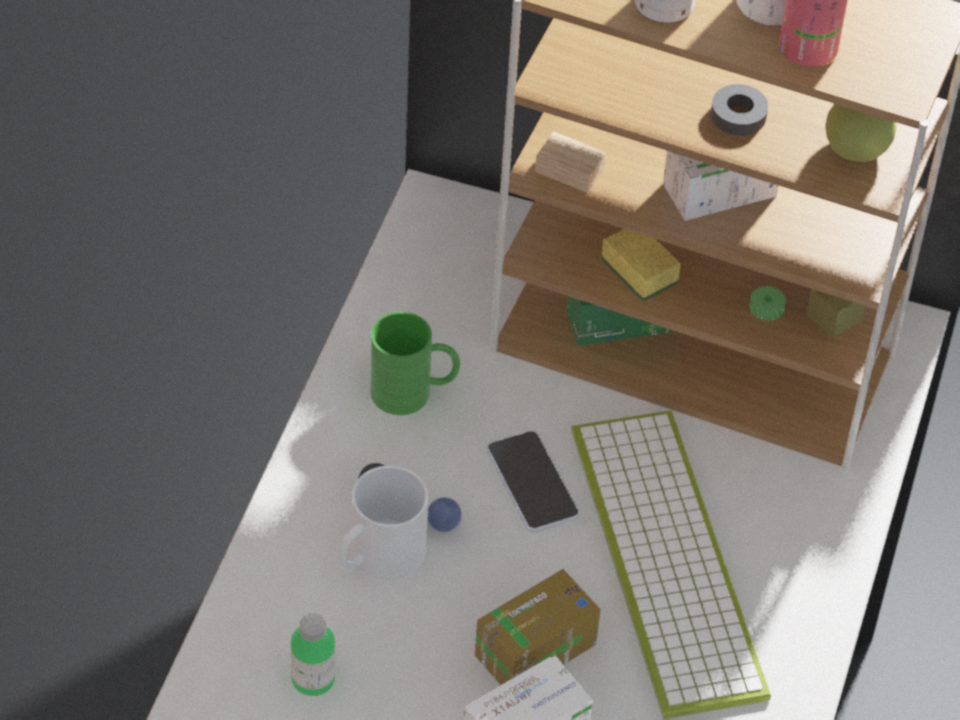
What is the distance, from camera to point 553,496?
3448mm

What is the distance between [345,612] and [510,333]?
0.47m

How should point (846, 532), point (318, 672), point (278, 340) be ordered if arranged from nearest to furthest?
point (318, 672) < point (846, 532) < point (278, 340)

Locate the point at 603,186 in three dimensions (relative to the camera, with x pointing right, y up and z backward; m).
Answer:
(0.148, 0.207, -3.369)

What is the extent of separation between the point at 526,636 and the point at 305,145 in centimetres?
184.8

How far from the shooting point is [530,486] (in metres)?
3.46

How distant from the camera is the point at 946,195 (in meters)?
3.55

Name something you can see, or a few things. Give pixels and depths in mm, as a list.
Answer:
- cube (833, 312): 3396 mm
- keyboard (669, 565): 3378 mm

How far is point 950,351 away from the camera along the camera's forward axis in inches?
183.75

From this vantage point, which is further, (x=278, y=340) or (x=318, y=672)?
(x=278, y=340)

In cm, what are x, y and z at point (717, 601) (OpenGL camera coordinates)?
(28.2, -28.7, -335.0)

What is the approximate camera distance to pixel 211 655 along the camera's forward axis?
3.29m

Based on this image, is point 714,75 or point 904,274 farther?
point 904,274

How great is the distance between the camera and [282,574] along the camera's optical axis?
3.37 m

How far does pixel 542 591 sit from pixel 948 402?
4.939 feet

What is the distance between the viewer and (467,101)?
145.58 inches

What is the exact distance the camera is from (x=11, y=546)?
170.70 inches

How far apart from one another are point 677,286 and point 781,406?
216 millimetres
